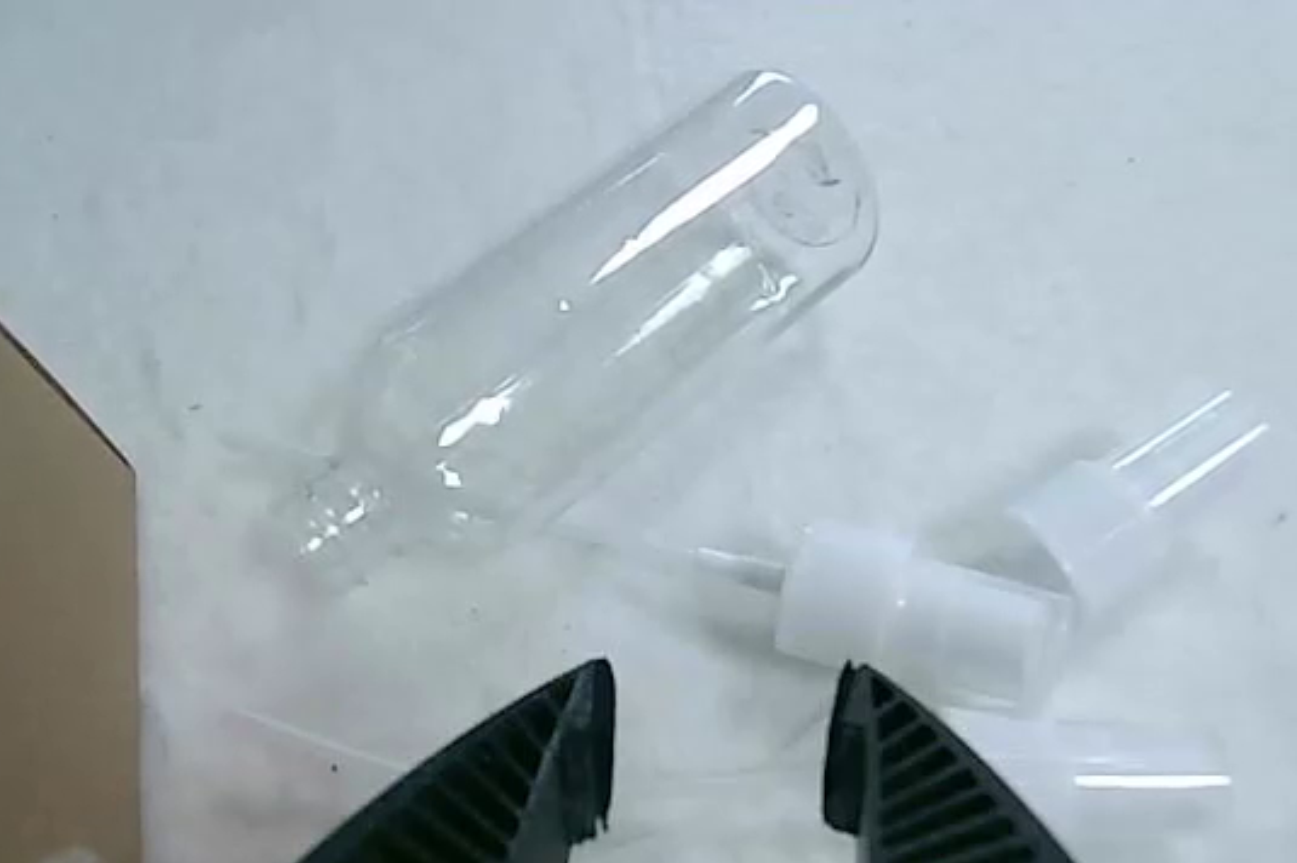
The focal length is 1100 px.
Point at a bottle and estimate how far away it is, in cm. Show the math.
Pixel: (510, 389)
Edge pixels: (286, 550), (854, 148)
Span in pixels = √((854 - 286)² + (550 - 148)²) = 696 px
True span ≈ 14.1 cm
Distance from the camera = focal length × true span / span in pixels = 1100 × 14.1 / 696 = 22.3 cm
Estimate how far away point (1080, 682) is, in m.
0.187
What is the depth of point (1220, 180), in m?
0.225
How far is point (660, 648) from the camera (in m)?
0.194
